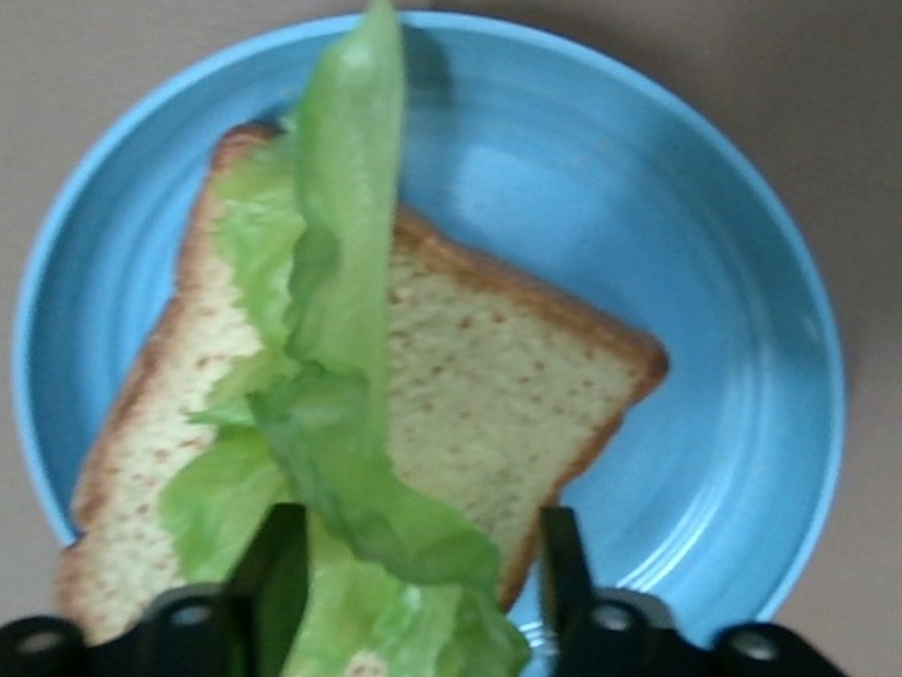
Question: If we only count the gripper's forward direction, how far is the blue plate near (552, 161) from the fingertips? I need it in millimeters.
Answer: 25 mm.

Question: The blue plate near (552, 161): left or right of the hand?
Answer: Pretty sure it's right.

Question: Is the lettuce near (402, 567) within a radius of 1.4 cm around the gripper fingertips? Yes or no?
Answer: No.

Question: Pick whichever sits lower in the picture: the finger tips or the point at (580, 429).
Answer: The finger tips are lower in the picture.

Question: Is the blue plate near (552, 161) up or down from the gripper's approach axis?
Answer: The gripper should go up.

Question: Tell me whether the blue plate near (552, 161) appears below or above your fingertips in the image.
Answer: The blue plate near (552, 161) appears above the fingertips in the image.

